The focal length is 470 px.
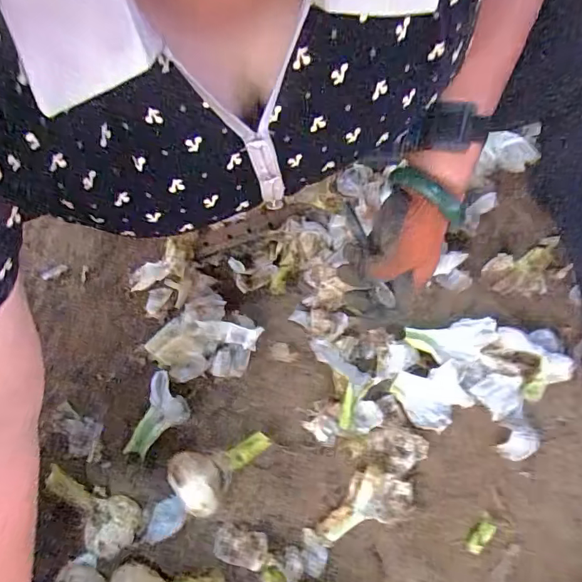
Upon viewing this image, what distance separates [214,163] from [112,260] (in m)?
0.432

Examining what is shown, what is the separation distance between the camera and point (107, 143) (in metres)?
0.225

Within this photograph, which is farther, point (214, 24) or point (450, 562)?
point (450, 562)

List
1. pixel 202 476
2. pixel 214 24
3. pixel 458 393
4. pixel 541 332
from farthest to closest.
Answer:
1. pixel 541 332
2. pixel 458 393
3. pixel 202 476
4. pixel 214 24

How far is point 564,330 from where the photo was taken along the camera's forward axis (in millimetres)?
611

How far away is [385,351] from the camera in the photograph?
0.553 meters

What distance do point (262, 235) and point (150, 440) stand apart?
0.302 metres

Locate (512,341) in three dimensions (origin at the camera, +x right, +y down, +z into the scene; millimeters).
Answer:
(257, 60, 561)

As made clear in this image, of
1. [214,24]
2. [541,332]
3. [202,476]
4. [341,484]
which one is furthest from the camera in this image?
[541,332]

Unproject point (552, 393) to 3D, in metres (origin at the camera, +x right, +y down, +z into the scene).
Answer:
(0.300, 0.120, 0.555)

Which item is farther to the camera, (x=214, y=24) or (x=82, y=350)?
(x=82, y=350)

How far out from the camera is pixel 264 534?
0.455 meters

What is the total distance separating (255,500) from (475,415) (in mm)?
262

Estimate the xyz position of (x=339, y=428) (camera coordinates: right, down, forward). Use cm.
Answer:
(5.3, 15.2, 50.9)

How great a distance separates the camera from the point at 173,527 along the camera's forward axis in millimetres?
459

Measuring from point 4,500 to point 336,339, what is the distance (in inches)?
14.82

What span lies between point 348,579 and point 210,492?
0.526ft

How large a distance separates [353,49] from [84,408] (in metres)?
0.473

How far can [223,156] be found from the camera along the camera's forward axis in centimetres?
26.9

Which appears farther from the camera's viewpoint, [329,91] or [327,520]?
[327,520]

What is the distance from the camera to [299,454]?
1.654ft

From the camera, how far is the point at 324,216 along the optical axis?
0.646m

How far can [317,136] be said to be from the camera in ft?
0.934
